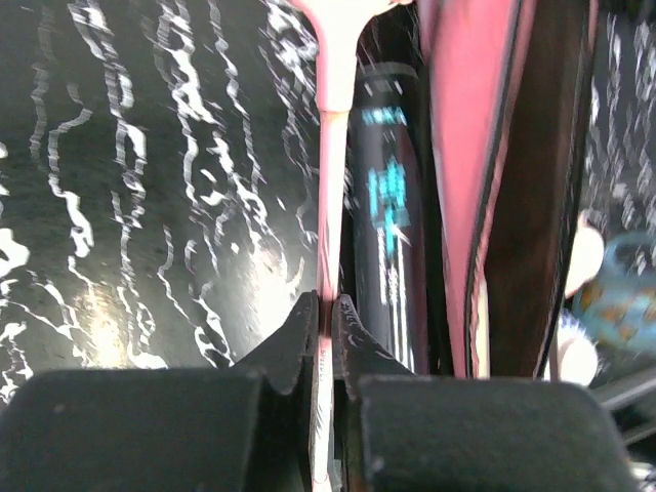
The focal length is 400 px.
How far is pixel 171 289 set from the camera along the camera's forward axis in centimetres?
34.5

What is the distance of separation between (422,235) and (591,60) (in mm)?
169

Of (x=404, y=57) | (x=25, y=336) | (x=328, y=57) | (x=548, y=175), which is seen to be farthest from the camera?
(x=404, y=57)

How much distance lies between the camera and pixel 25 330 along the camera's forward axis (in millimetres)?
309

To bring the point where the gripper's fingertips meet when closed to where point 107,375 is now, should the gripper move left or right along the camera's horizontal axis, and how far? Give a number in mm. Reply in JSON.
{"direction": "left", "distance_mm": 17}

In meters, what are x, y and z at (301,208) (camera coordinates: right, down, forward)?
(-0.026, -0.039, 0.382)

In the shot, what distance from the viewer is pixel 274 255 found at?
1.228 feet

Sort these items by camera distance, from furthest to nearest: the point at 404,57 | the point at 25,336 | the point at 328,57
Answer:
the point at 404,57
the point at 25,336
the point at 328,57

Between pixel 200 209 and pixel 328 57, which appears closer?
pixel 328 57

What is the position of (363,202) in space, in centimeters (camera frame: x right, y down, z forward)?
(3.0, -4.2, 35.2)

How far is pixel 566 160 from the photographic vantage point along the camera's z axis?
0.263 meters

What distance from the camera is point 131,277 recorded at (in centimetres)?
33.4

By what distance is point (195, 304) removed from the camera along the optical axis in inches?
13.84

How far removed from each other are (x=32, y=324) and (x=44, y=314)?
0.037 feet

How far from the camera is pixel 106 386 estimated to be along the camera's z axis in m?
0.033

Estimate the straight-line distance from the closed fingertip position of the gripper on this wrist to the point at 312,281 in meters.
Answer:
0.238

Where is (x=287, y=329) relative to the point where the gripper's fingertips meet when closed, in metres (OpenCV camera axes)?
(-0.009, 0.001, -0.045)

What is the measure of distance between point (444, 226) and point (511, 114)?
0.335 feet

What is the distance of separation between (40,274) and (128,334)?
82mm

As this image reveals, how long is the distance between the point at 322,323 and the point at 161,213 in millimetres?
276

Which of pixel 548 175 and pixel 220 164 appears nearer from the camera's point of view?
pixel 548 175

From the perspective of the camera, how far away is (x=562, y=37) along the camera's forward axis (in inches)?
9.82

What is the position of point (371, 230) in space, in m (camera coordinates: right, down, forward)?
(0.036, -0.017, 0.347)

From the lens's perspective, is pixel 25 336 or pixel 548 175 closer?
pixel 548 175

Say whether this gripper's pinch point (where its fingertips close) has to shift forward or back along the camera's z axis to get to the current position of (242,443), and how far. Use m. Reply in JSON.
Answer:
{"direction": "back", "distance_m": 0.116}

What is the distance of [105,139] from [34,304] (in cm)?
14.3

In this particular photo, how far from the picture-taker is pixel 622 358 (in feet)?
1.746
